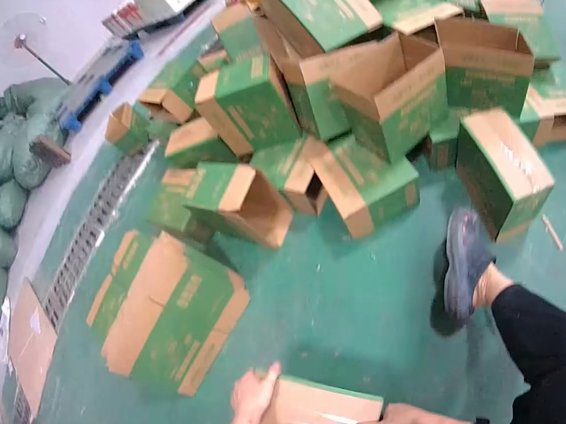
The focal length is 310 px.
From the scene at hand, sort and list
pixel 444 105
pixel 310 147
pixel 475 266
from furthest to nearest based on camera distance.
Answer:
pixel 310 147, pixel 444 105, pixel 475 266

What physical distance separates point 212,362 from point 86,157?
6.084 ft

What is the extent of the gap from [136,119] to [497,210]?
1.68 metres

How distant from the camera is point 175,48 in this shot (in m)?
2.15

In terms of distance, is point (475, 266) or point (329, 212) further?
point (329, 212)

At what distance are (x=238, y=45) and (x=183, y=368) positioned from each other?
99.0cm

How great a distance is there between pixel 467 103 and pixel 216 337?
3.044 ft

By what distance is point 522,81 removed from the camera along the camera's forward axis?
1.684 feet

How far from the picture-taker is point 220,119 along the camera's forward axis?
2.516 feet

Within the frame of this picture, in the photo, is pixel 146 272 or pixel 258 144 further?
pixel 258 144

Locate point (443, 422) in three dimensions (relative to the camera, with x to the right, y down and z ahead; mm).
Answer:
(217, 268, 288)

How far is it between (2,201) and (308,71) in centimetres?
285.6

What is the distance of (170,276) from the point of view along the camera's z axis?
0.69 metres

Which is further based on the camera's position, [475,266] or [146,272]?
[146,272]

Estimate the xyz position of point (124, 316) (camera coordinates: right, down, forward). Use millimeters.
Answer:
(-397, 253, 657)

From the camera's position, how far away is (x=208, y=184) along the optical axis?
0.77 metres

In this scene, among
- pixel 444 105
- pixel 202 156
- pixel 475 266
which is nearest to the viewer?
pixel 475 266

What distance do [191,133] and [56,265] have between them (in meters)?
1.29

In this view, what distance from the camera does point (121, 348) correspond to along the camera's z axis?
63.7 cm

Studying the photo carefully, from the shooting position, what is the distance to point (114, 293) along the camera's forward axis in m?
0.81

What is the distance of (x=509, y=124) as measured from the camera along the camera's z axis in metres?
0.57

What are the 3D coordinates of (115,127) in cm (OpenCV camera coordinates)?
(-81.9, -44.4, 131.5)

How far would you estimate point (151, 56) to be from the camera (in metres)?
2.23
